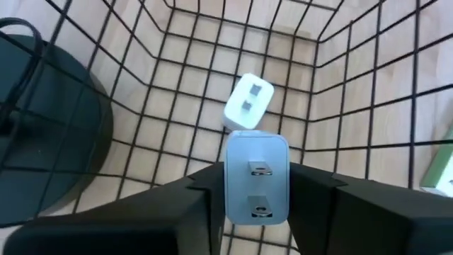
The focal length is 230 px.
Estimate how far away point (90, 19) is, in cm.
22.4
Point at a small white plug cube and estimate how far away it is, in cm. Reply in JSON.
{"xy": [256, 178], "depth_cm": 8.7}
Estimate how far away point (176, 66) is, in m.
0.222
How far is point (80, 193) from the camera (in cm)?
18.9
